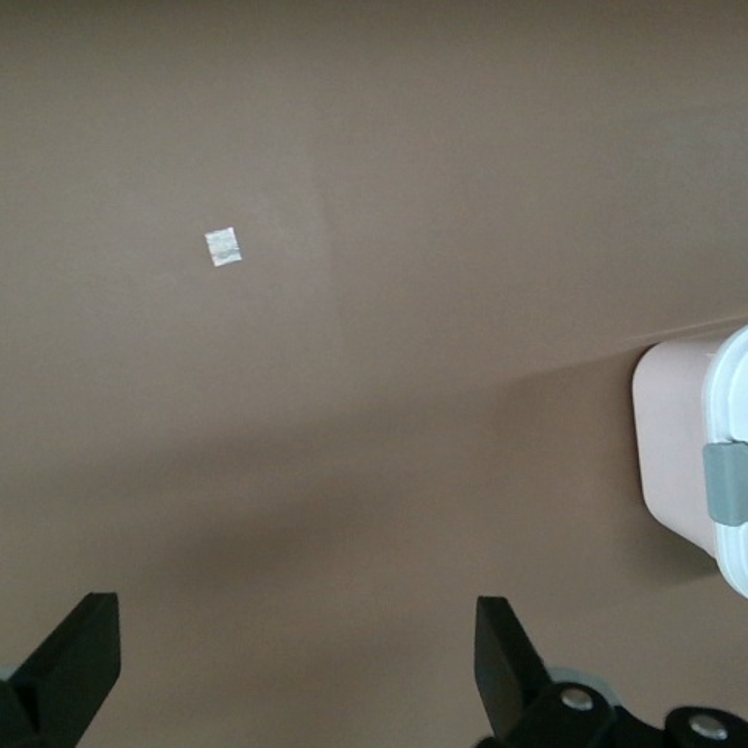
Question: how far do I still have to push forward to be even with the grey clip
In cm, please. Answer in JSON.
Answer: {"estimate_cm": 28.8}

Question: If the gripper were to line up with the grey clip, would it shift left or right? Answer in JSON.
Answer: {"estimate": "right"}

